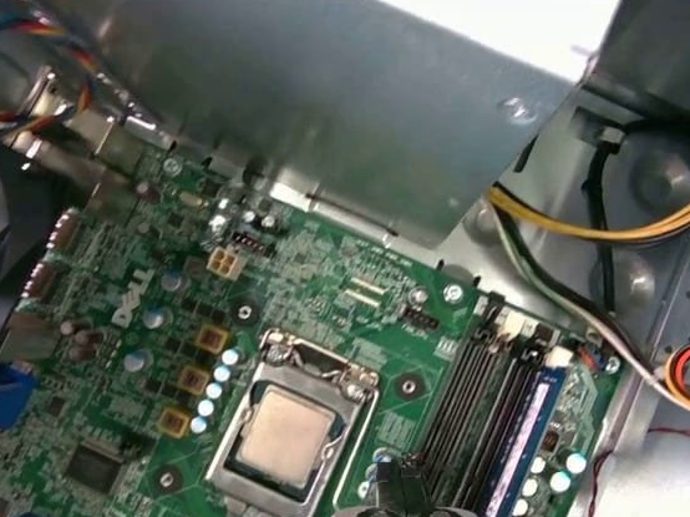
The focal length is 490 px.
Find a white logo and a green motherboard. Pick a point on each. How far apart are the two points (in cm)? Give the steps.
White logo: pixel (123, 317), depth ≈ 20.7 cm
Green motherboard: pixel (170, 288), depth ≈ 20.1 cm
Offset across the image ≈ 2.5 cm
Depth offset = 20.7 - 20.1 = 0.6 cm
Distance = √(offset across the image² + depth offset²) = √(2.5² + 0.6²) = 2.6 cm
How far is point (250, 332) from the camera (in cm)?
20.8
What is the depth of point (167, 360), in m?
0.21
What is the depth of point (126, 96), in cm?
19.0
